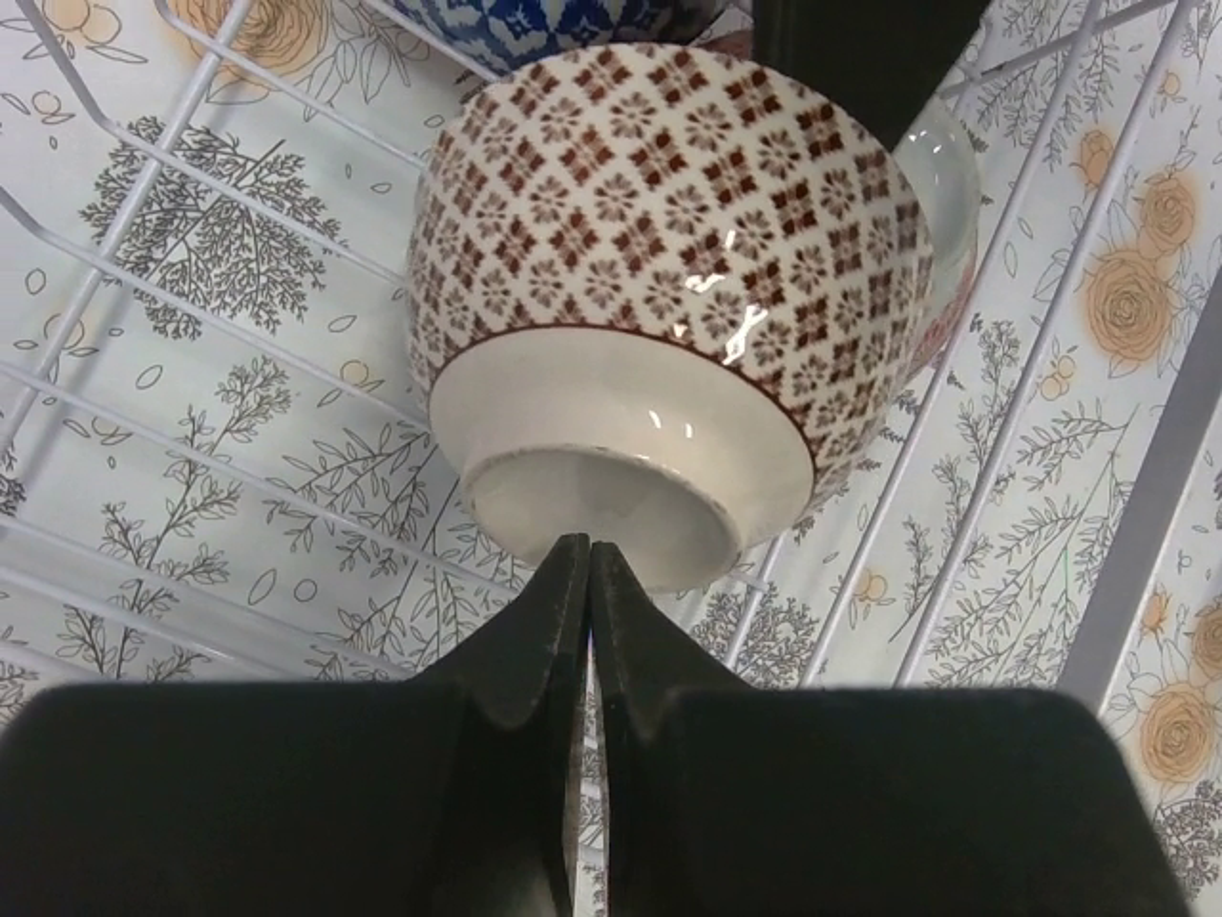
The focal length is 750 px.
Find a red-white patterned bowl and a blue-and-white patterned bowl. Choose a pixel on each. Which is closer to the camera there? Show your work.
Red-white patterned bowl: pixel (669, 266), depth ≈ 11.2 cm
Blue-and-white patterned bowl: pixel (506, 37), depth ≈ 17.1 cm
Comparison: 11.2 < 17.1
Closer: red-white patterned bowl
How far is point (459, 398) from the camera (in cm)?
13.3
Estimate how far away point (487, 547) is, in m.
0.222
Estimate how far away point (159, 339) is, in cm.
19.6
